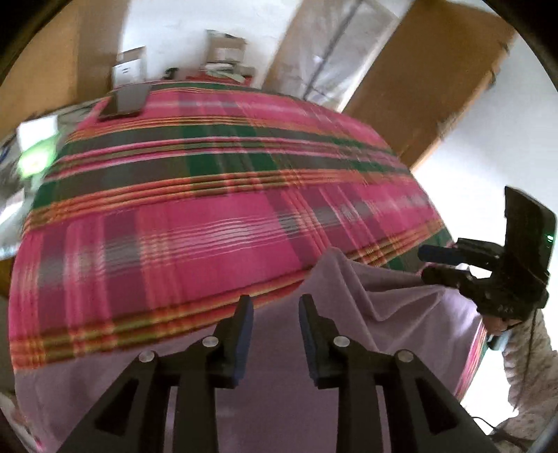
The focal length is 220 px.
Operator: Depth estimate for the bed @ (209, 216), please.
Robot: Roughly 19.0 centimeters.
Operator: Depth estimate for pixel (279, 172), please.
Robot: Roughly 26.2 centimeters.
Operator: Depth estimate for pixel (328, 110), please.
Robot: Roughly 52.0 centimeters.
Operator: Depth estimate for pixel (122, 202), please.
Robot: Roughly 16.1 centimeters.
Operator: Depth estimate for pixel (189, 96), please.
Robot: Roughly 30.3 centimeters.
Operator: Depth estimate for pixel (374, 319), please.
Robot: Roughly 17.6 centimeters.
